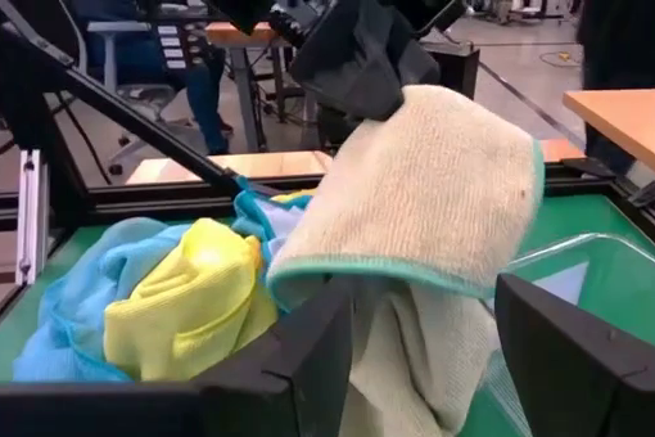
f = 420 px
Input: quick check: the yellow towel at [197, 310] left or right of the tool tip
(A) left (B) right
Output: A
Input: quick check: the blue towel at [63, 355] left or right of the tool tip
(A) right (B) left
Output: B
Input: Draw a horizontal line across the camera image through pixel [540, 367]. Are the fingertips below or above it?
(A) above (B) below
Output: A
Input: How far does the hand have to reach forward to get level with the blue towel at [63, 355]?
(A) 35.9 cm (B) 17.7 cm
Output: B
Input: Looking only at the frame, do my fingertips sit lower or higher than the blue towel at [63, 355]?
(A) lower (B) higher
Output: B
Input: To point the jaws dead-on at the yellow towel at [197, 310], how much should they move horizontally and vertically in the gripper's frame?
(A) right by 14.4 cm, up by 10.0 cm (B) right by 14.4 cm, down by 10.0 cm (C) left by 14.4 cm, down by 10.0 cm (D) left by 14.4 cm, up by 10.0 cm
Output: C
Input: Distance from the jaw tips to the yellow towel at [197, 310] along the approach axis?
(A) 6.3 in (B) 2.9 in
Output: A
